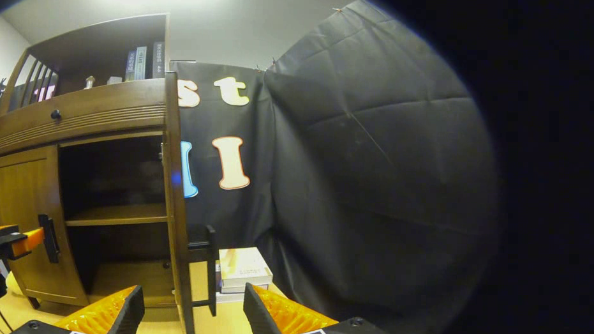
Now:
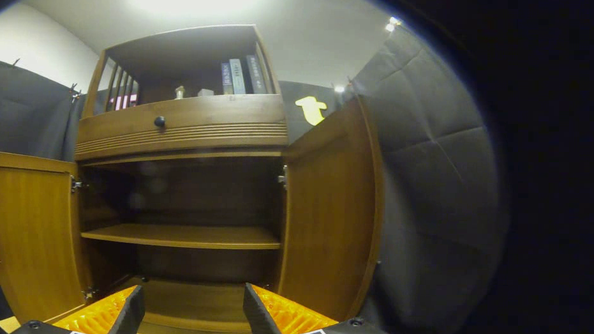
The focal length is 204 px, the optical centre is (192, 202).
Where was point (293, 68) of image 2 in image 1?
[220, 51]
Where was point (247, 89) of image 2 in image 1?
[147, 75]
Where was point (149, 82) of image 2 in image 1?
[68, 73]
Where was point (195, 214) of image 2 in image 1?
[107, 197]
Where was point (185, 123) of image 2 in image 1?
[78, 113]
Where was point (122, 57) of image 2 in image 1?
[41, 53]
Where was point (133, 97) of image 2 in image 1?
[51, 88]
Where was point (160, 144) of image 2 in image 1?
[56, 134]
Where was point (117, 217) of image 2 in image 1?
hidden
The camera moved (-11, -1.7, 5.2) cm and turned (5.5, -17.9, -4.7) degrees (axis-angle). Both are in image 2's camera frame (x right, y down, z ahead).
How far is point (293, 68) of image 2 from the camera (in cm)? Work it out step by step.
In image 1: (220, 51)
Lens distortion: too large to triangulate
Depth by eye ≈ 99.3 cm
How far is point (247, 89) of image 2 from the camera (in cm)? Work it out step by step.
In image 1: (147, 75)
Lens distortion: too large to triangulate
Depth by eye ≈ 55.3 cm
